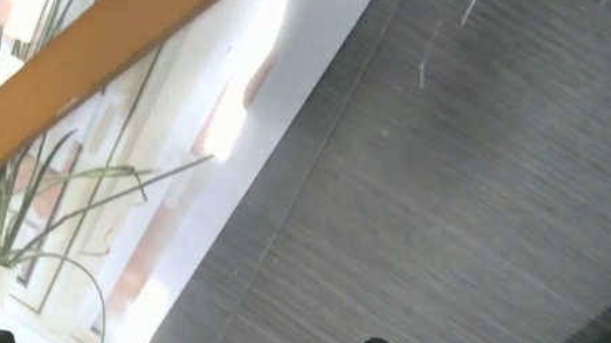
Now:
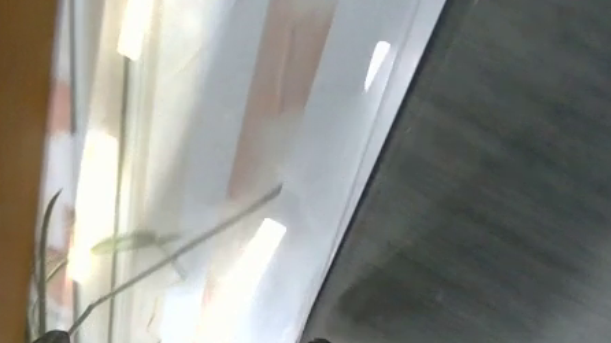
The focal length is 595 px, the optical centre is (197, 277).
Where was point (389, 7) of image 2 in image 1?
out of view
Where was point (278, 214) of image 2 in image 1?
out of view
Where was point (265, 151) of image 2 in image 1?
out of view
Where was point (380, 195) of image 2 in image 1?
out of view
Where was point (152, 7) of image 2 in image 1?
out of view
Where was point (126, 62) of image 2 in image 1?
out of view
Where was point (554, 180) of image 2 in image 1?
out of view
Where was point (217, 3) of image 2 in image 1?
out of view
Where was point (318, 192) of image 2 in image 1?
out of view
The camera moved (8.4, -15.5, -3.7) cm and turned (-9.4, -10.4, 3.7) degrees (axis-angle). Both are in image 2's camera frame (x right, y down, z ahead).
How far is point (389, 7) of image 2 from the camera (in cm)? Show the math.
Same point in image 1: out of view, so can't triangulate
Estimated depth: about 9.8 cm
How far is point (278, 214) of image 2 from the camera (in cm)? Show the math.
Same point in image 1: out of view, so can't triangulate
Estimated depth: about 13.7 cm
